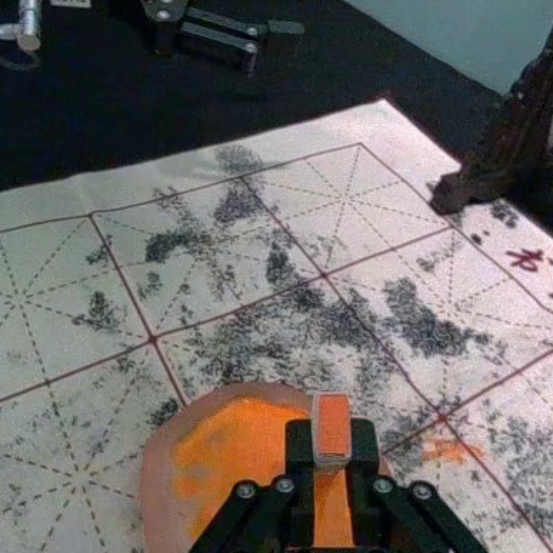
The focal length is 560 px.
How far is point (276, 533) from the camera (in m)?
0.135
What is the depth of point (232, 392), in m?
0.239
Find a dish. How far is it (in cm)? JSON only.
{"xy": [189, 473], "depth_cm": 21.3}
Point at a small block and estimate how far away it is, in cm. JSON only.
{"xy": [330, 429], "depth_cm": 15.3}
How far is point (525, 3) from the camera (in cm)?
44.2
